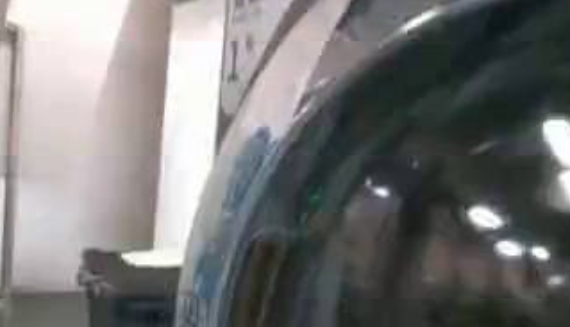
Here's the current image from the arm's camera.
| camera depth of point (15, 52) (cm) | 147 |
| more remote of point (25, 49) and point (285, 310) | point (25, 49) |
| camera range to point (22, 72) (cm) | 151 |
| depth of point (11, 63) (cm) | 147 |
